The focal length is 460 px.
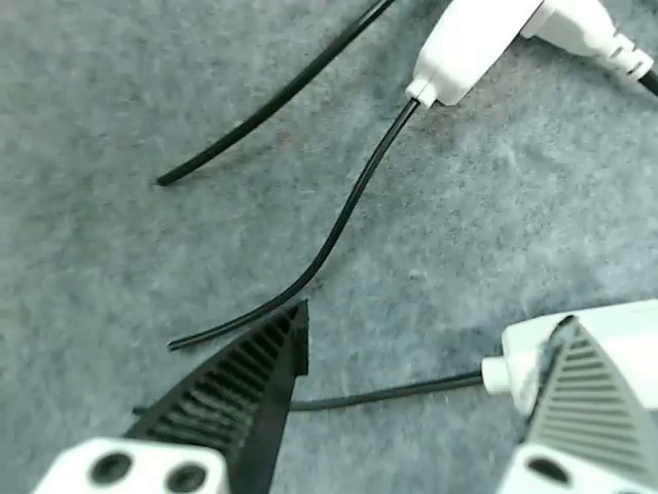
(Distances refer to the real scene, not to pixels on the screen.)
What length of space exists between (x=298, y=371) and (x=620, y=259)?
108 millimetres

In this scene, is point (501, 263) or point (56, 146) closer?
point (501, 263)

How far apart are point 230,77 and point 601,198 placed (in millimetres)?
135

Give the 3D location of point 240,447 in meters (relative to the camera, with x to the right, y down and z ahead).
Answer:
(-0.015, 0.035, 0.081)

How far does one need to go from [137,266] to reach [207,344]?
4.1 centimetres

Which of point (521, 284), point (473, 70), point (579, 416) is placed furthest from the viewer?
point (521, 284)

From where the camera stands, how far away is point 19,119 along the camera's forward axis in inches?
7.54

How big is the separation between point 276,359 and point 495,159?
10.0 centimetres

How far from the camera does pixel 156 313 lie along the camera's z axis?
17.8cm

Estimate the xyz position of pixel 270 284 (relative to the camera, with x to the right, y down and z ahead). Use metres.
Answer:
(-0.021, 0.013, 0.170)

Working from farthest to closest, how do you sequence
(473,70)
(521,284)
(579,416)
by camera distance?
(521,284), (473,70), (579,416)

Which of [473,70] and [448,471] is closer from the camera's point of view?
[473,70]

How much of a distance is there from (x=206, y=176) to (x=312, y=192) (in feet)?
0.137

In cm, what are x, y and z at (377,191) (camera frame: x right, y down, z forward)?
(1.7, -2.0, 16.3)

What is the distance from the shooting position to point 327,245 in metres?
0.157

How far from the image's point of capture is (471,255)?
156 millimetres

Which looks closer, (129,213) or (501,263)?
(501,263)

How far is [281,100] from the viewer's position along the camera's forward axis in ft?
0.517

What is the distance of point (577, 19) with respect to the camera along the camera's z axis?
0.438ft

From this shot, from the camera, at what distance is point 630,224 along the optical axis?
14.7cm

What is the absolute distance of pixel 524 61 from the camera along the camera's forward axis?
6.07 inches

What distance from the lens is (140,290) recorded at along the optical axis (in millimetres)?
179

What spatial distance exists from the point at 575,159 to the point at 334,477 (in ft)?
0.442
